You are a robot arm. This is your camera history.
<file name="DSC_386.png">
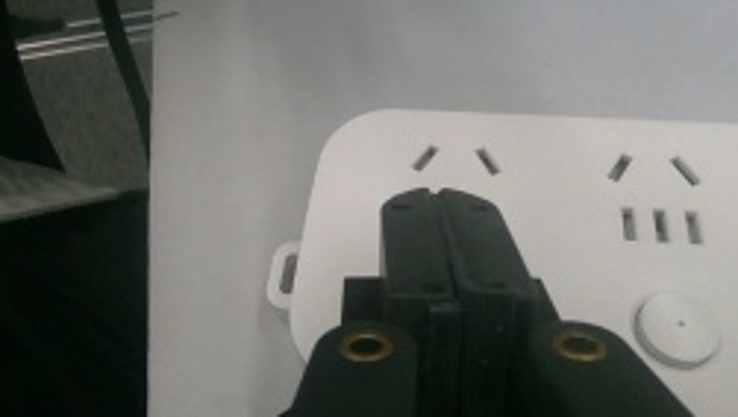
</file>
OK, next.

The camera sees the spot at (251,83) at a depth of 20 centimetres.
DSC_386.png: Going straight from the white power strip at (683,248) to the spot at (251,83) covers 13 centimetres.
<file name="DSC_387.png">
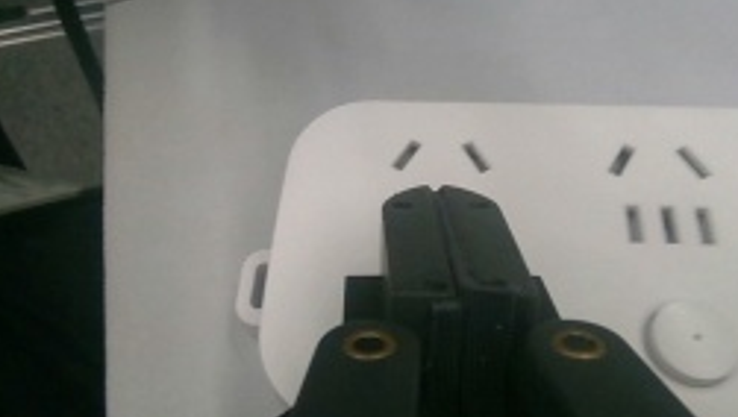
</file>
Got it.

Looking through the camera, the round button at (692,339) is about 11 centimetres away.
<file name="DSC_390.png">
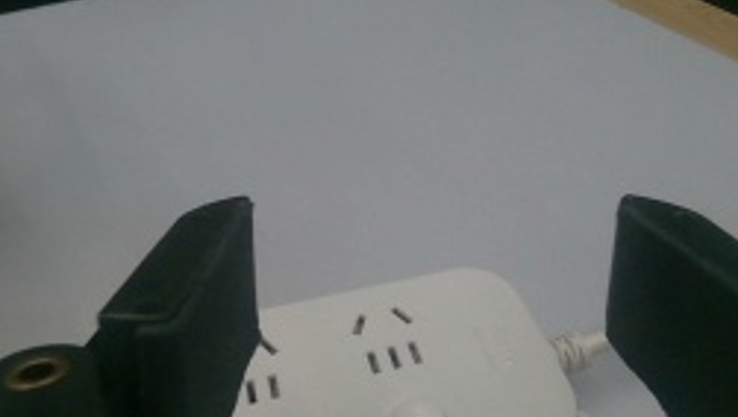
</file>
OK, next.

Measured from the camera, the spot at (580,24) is 42 centimetres away.
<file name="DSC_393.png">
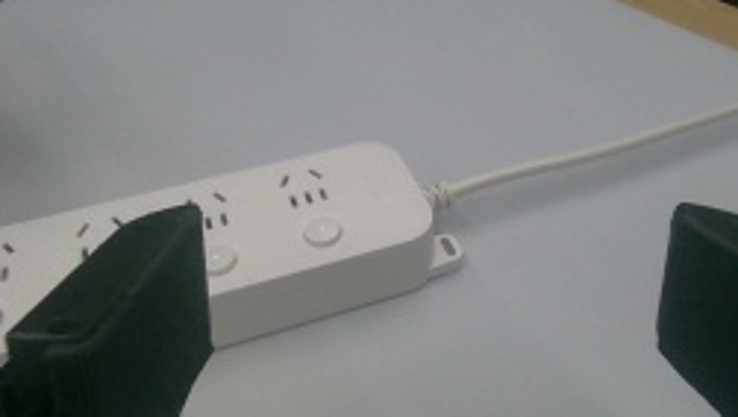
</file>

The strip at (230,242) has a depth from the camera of 25 centimetres.
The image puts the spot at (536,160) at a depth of 30 centimetres.
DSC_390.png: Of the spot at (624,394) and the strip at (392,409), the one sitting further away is the spot at (624,394).
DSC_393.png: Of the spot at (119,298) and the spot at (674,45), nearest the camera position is the spot at (119,298).
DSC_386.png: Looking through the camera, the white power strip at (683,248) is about 13 centimetres away.
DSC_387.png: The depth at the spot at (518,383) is 7 centimetres.
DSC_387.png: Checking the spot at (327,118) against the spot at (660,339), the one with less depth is the spot at (660,339).
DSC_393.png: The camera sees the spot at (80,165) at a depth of 34 centimetres.
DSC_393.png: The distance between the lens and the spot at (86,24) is 46 centimetres.
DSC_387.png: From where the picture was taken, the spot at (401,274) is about 8 centimetres away.
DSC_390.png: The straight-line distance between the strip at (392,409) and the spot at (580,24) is 33 centimetres.
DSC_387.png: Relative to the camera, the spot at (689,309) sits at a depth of 11 centimetres.
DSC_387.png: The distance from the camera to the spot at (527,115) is 13 centimetres.
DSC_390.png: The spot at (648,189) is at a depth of 30 centimetres.
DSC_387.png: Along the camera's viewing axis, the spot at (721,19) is 19 centimetres out.
